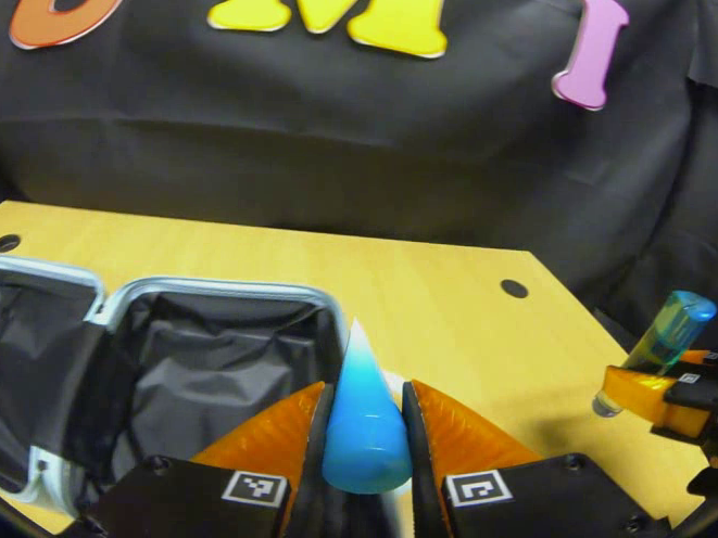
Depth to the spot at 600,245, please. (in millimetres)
I'd estimate 651 mm.

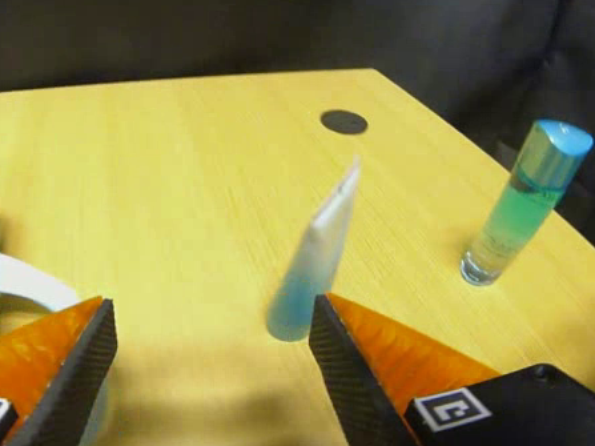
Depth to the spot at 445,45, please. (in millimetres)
I'd estimate 548 mm.

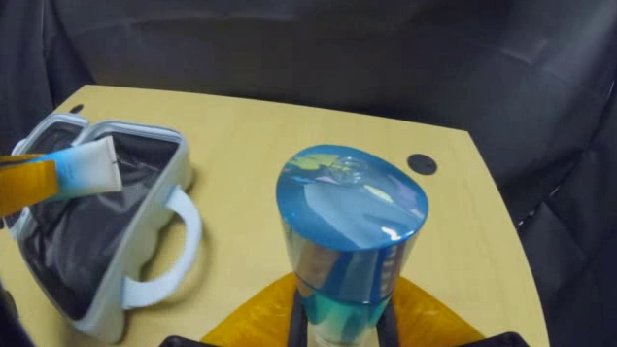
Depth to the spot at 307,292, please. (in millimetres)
I'd estimate 97 mm.

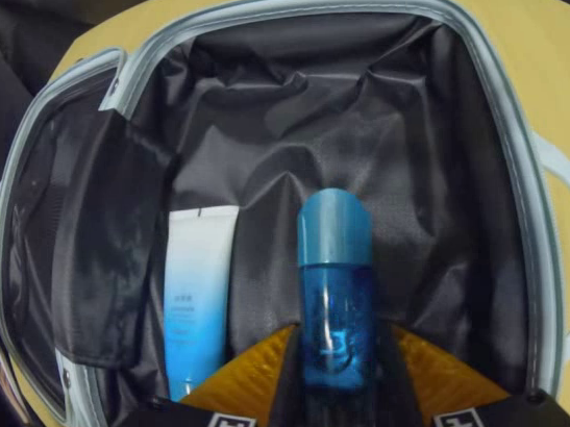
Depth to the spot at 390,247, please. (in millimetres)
I'd estimate 214 mm.

